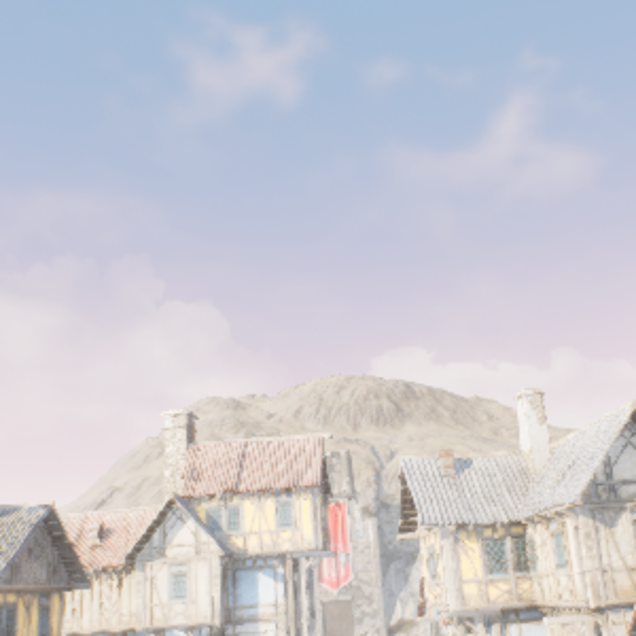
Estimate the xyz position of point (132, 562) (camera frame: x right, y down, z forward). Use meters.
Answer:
(-8.68, 11.84, 31.21)

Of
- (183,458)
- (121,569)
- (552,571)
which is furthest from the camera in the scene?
(183,458)

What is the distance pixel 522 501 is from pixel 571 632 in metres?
5.04

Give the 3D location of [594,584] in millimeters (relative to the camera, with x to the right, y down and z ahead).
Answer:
(8243, 8022, 18621)

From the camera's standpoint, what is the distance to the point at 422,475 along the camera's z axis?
25.5 metres

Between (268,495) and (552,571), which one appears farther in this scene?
(268,495)

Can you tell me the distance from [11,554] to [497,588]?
16.5 meters

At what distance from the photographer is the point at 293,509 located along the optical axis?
103ft

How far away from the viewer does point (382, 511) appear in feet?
225

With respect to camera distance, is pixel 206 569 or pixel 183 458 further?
pixel 183 458

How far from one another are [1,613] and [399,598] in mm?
48276

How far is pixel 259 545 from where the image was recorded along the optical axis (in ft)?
101

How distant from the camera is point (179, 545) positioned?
3121cm

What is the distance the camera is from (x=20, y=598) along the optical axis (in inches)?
919

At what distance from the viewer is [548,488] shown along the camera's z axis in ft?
73.3

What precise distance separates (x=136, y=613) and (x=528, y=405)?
2005cm

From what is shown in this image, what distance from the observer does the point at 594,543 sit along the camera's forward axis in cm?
1906

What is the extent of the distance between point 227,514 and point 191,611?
4698 mm

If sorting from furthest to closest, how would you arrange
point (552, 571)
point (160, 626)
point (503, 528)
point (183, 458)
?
1. point (183, 458)
2. point (160, 626)
3. point (503, 528)
4. point (552, 571)

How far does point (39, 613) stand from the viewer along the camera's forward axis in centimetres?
2428

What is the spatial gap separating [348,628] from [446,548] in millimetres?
43830

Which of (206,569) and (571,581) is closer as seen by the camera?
(571,581)

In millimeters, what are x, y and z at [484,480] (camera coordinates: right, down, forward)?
(6517, 6518, 25290)
